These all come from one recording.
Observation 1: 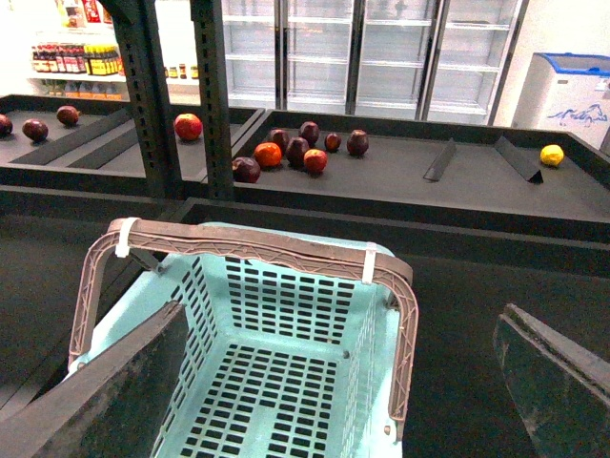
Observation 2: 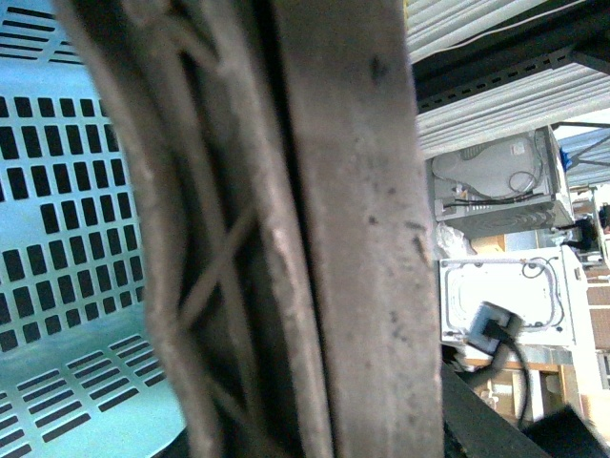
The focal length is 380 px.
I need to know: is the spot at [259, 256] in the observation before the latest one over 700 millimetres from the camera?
no
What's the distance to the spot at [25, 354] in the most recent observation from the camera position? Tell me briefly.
Close to 279 millimetres.
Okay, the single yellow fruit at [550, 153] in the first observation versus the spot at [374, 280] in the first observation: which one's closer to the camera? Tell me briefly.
The spot at [374, 280] in the first observation is nearer the lens.
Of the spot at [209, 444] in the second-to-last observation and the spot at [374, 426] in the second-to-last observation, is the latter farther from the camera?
no
